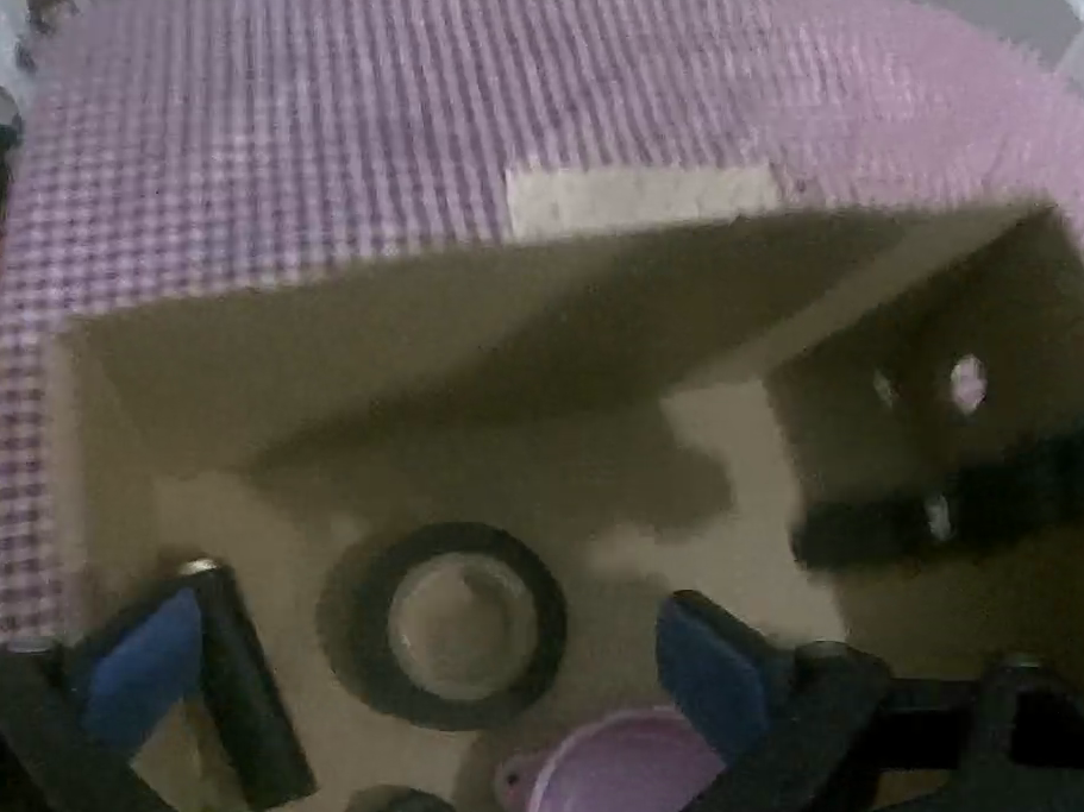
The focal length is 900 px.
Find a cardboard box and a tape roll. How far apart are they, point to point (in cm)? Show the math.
Cardboard box: pixel (640, 406), depth ≈ 31.7 cm
Tape roll: pixel (456, 615), depth ≈ 27.0 cm
Difference in the image plane ≈ 9.3 cm
Depth difference = 31.7 - 27.0 = 4.7 cm
Total distance = √(difference in the image plane² + depth difference²) = √(9.3² + 4.7²) = 10.4 cm
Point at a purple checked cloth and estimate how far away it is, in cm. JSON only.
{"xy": [290, 126], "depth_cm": 35.7}
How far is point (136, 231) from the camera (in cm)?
33.0
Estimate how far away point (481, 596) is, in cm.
27.3
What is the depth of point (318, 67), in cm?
37.2
